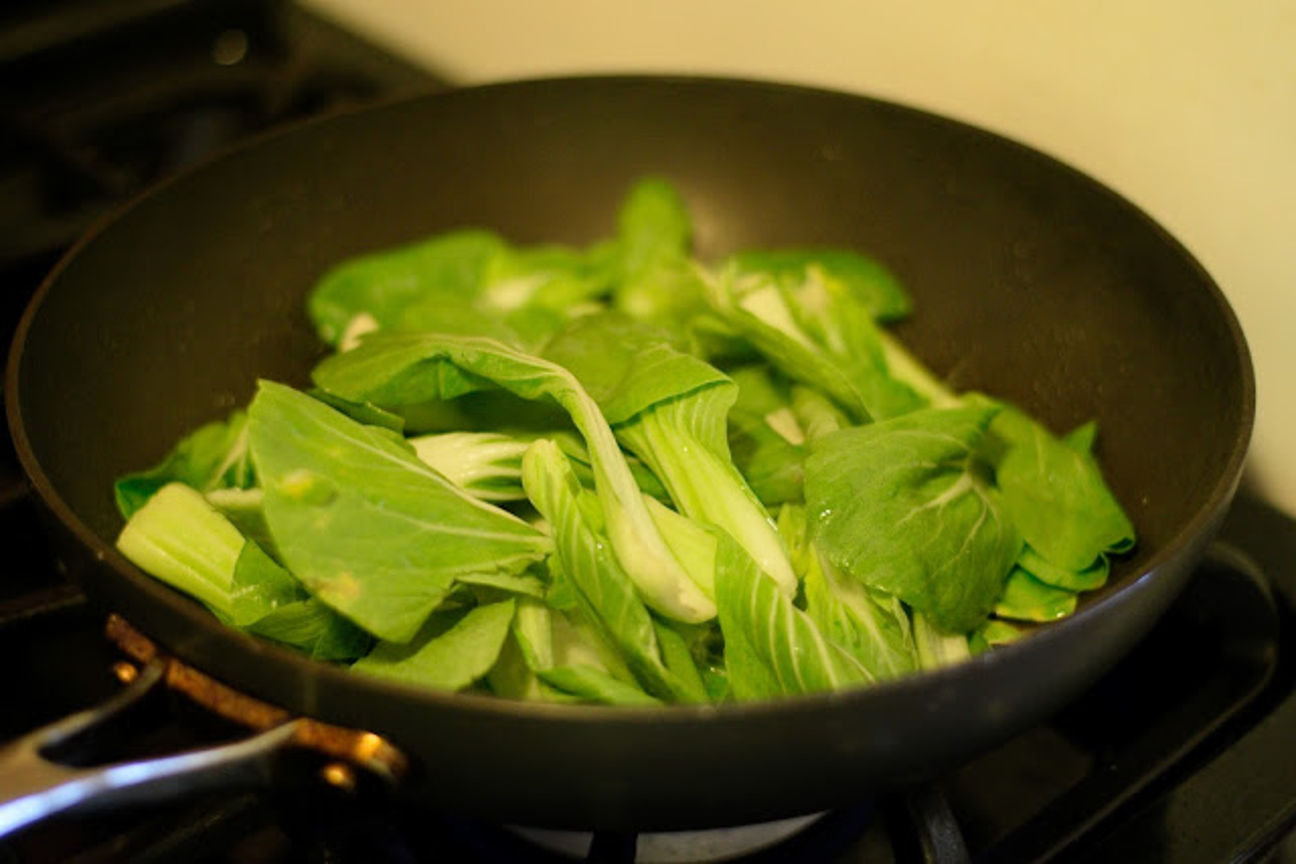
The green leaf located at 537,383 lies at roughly 0.418 m from the camera.
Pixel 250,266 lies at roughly 0.506 m from the camera.
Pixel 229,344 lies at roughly 0.497 m from the camera.
